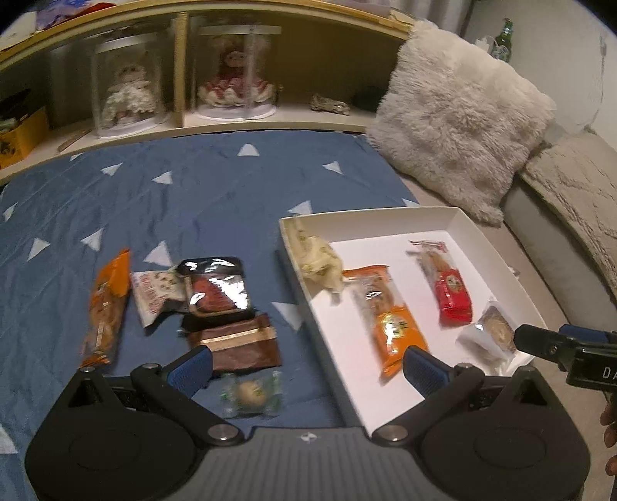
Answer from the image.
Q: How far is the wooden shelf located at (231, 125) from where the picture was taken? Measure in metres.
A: Depth: 0.512 m.
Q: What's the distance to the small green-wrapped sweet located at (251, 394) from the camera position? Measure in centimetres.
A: Roughly 23.6 cm from the viewpoint.
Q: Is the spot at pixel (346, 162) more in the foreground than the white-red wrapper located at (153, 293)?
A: no
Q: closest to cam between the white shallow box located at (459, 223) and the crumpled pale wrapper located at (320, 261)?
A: The crumpled pale wrapper.
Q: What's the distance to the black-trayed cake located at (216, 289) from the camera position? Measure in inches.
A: Maybe 11.2 in.
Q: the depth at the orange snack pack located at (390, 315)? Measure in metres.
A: It's 0.295 m away.
